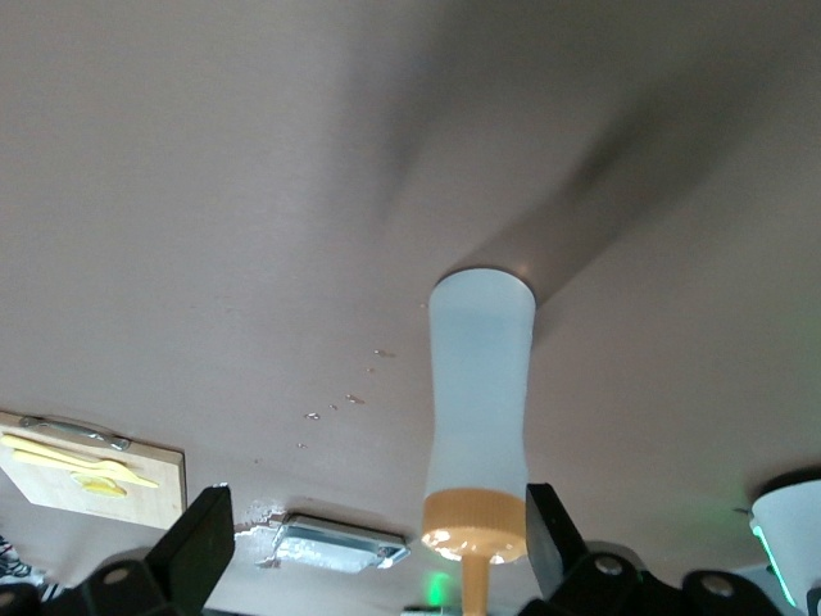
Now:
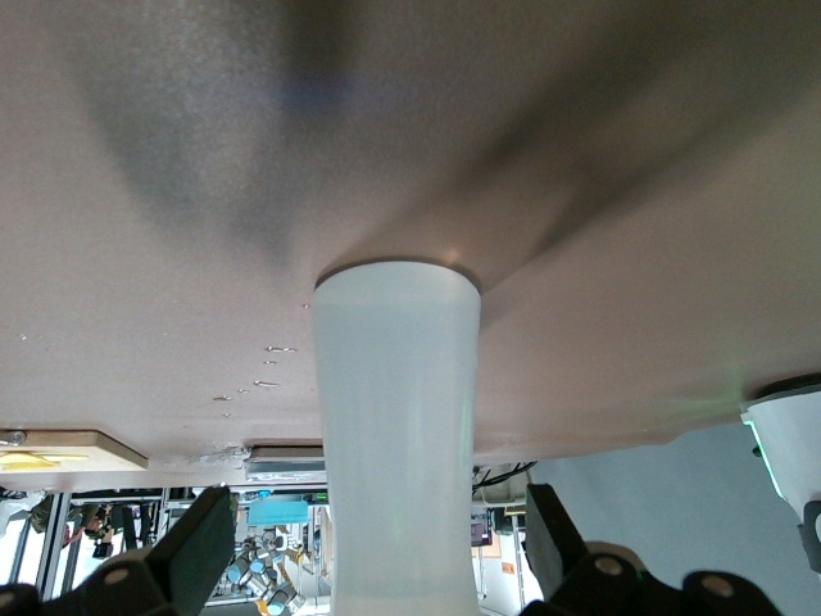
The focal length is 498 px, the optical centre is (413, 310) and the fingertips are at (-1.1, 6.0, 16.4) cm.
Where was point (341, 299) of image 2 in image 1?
[450, 299]
